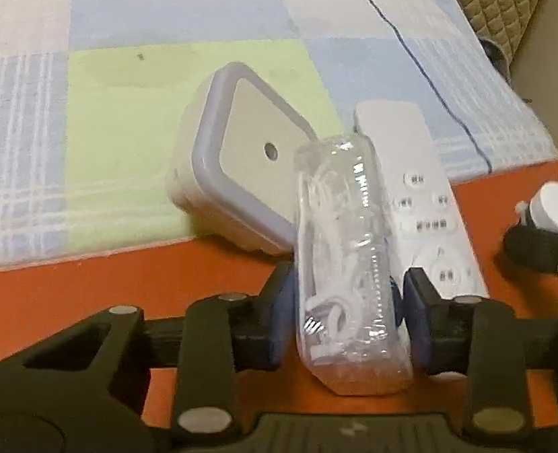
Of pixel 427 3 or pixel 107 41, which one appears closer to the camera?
pixel 107 41

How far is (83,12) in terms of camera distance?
0.284 meters

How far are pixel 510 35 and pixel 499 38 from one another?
0.028 m

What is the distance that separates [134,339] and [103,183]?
0.140m

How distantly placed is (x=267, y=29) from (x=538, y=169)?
7.66 inches

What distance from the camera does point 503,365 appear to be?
75 mm

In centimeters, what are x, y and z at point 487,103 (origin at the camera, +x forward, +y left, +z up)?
(30.7, -13.8, 8.0)

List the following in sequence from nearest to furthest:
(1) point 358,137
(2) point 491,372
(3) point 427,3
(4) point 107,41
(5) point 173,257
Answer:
(2) point 491,372 < (1) point 358,137 < (5) point 173,257 < (4) point 107,41 < (3) point 427,3

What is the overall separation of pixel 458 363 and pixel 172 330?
0.063m

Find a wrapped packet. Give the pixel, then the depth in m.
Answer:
(349, 266), 0.134 m

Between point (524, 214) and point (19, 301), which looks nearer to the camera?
point (19, 301)

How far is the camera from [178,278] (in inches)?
7.93

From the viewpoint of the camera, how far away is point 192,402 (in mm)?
72

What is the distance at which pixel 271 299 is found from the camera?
0.124 metres

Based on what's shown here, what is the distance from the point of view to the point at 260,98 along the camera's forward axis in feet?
0.638

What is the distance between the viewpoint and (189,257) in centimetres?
20.8

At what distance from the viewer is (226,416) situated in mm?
68

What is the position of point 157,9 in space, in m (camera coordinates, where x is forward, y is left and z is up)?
(0.297, 0.082, 0.136)
